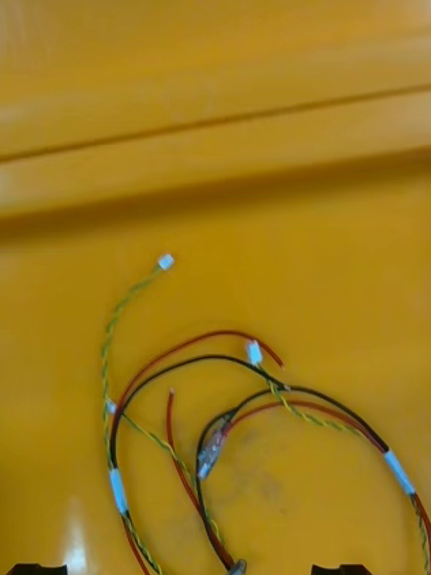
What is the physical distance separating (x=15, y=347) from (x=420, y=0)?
8.27 inches

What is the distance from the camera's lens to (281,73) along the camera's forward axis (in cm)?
15.0

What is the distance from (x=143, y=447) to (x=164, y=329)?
0.06m

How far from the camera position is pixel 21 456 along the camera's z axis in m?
0.24

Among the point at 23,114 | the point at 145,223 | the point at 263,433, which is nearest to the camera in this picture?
the point at 23,114

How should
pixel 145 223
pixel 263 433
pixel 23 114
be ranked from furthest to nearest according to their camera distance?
pixel 263 433 > pixel 145 223 > pixel 23 114

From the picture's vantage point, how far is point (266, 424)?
0.24m

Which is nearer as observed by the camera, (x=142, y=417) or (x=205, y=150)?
(x=205, y=150)

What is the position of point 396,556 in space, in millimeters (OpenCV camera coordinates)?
(88, 130, 256)

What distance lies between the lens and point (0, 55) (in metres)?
0.21

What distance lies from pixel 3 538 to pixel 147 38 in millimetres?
234

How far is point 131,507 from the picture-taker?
0.25 m

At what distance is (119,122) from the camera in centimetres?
15.2

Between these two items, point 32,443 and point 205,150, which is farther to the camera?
point 32,443

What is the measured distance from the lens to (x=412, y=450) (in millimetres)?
244

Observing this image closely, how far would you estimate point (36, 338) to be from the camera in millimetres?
229

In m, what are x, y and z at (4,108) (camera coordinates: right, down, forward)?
(-0.060, -0.051, 0.153)

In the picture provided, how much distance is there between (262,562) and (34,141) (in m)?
0.21

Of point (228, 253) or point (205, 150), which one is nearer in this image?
point (205, 150)

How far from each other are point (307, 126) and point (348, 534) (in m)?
0.19

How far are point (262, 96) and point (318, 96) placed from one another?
0.01 meters

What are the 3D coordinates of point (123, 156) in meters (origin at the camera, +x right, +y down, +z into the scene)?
(-0.026, -0.037, 0.153)

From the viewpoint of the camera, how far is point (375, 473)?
24.6 centimetres
